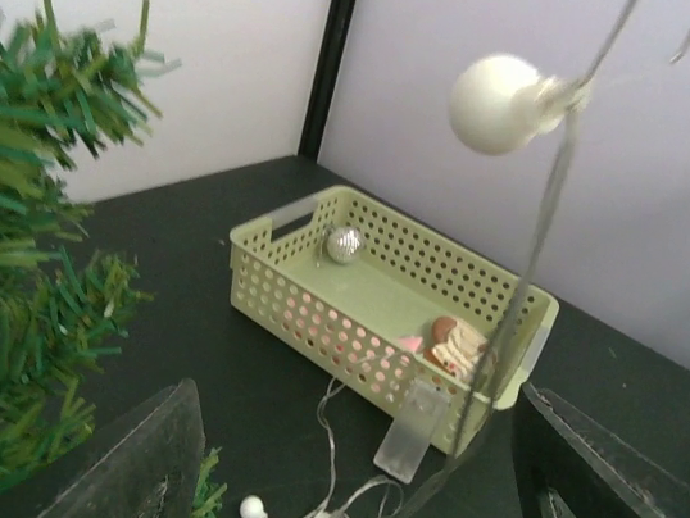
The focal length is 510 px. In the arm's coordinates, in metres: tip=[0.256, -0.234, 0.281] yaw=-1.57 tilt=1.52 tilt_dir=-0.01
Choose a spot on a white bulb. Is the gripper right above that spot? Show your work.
White bulb: pixel (253, 513)
Where the gripper would land: below the picture
Gap right in the picture ≈ -0.012 m
Gap up in the picture ≈ 0.142 m
Picture right, in the arm's axes = (cos(yaw), sin(yaw)) = (cos(-1.57), sin(-1.57)) = (0.001, -1.000)
Picture up, in the arm's axes = (-sin(yaw), cos(yaw)) = (1.000, 0.001)
Move = gap right * picture right + gap up * picture up = -0.012 * (0.001, -1.000) + 0.142 * (1.000, 0.001) = (0.142, 0.012) m
Target = tip + move = (0.256, -0.234) + (0.142, 0.012) = (0.398, -0.222) m
Length of the move = sqrt(0.142^2 + 0.012^2) = 0.143 m
Lined up (within 0.02 m)? 0.143 >= 0.02, so no
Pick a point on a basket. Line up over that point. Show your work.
Basket: pixel (344, 316)
Where the gripper would land: below the picture
Gap right in the picture ≈ 0.029 m
Gap up in the picture ≈ 0.281 m
Picture right, in the arm's axes = (cos(yaw), sin(yaw)) = (cos(-1.57), sin(-1.57)) = (0.001, -1.000)
Picture up, in the arm's axes = (-sin(yaw), cos(yaw)) = (1.000, 0.001)
Move = gap right * picture right + gap up * picture up = 0.029 * (0.001, -1.000) + 0.281 * (1.000, 0.001) = (0.281, -0.029) m
Target = tip + move = (0.256, -0.234) + (0.281, -0.029) = (0.537, -0.263) m
Length of the move = sqrt(0.281^2 + (-0.029)^2) = 0.282 m
Lined up to begin with (within 0.02 m)? 0.282 >= 0.02, so no
